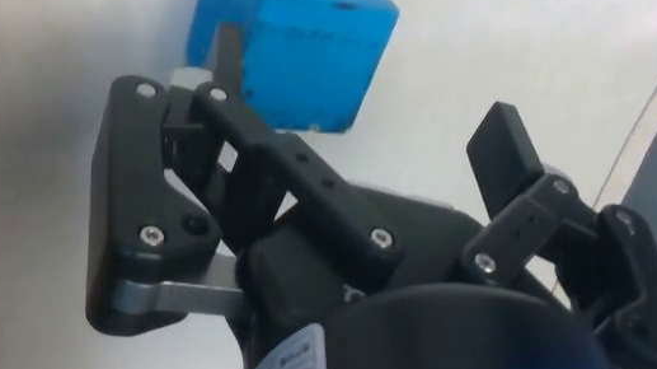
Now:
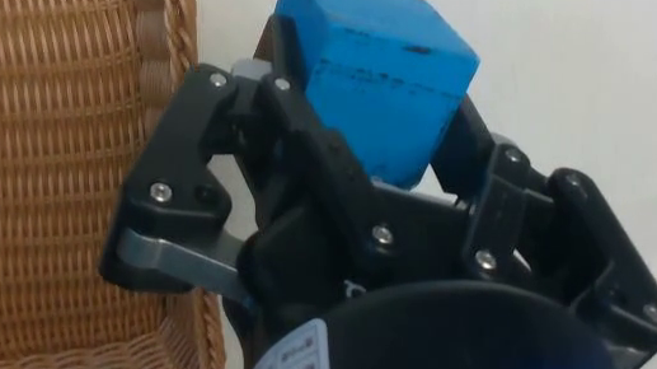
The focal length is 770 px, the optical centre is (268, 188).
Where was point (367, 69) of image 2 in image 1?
moved
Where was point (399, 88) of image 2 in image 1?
moved
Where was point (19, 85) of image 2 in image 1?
out of view
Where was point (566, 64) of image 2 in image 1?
[471, 104]
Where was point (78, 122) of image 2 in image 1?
out of view
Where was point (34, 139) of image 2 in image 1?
out of view
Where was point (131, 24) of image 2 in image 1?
out of view
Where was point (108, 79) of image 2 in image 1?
out of view
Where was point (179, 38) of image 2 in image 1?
out of view
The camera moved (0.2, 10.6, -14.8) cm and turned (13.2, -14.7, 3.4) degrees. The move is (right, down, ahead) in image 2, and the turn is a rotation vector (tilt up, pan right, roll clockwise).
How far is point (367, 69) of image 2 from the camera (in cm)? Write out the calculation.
Same point in image 1: it moved, so can't triangulate
Depth ~ 20.7 cm
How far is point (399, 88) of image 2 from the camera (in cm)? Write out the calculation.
Same point in image 1: it moved, so can't triangulate
Depth ~ 21.1 cm
